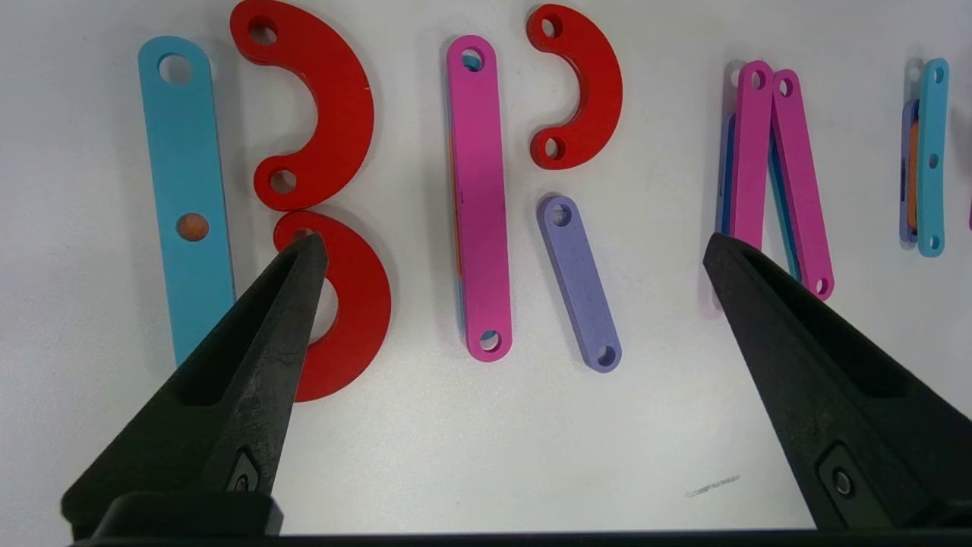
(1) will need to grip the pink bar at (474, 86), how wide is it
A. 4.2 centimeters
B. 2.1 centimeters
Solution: B
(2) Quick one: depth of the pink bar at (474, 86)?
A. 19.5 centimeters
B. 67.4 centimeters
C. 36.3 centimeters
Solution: A
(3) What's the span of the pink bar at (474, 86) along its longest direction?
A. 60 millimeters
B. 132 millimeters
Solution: B
